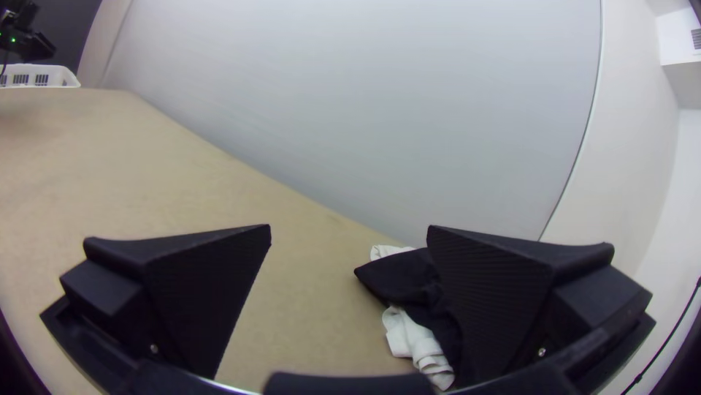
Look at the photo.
Input: what is distance between the surface at column 453, row 10 and the surface at column 450, row 223
No need to be exact.
Output: ~57cm
Input: what is distance between the surface at column 338, row 287 and the surface at column 283, row 336
No need to be exact.
Output: ~12cm
Input: what is distance between the surface at column 512, row 273 and the surface at column 528, row 70
No need to be exact.
Output: ~72cm
Input: depth from camera for the surface at column 450, row 223
No need to be exact.
Output: ~61cm
Input: Depth reading at the surface at column 512, row 273? No need to be exact.
Output: ~5cm
Input: I need to know which of the surface at column 528, row 70 and the surface at column 283, row 336 is farther from the camera.
Output: The surface at column 528, row 70
